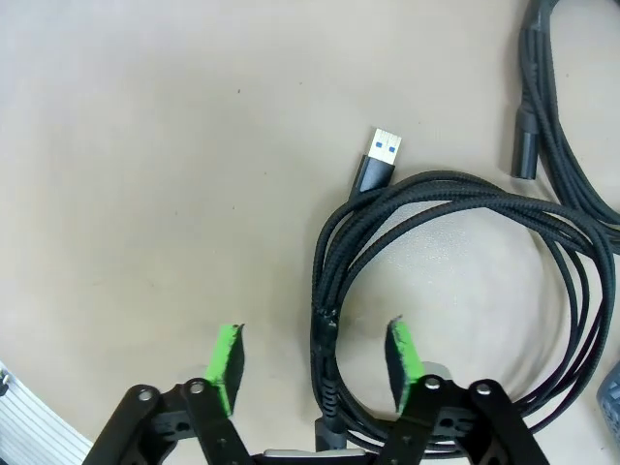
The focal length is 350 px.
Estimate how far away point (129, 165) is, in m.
0.144
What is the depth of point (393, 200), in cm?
13.2
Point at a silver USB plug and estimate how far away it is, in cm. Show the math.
Pixel: (385, 152)
Edges: (371, 141), (396, 150)
Span in pixels = √((396 - 371)² + (150 - 141)²) = 27 px
Physical span ≈ 1.1 cm
Distance from the camera = focal length × physical span / span in pixels = 350 × 1.1 / 27 = 14.3 cm
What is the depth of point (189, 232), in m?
0.153
